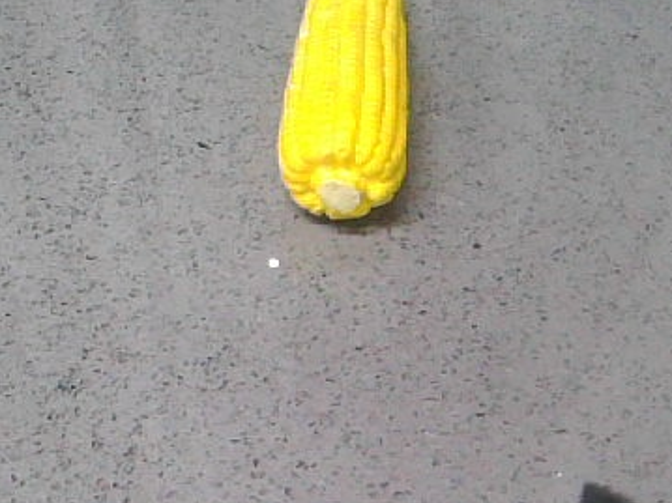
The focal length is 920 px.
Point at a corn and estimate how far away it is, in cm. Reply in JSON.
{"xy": [345, 126], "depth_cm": 34.8}
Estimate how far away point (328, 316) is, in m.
0.348
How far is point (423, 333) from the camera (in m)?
0.345
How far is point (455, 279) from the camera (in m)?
0.362
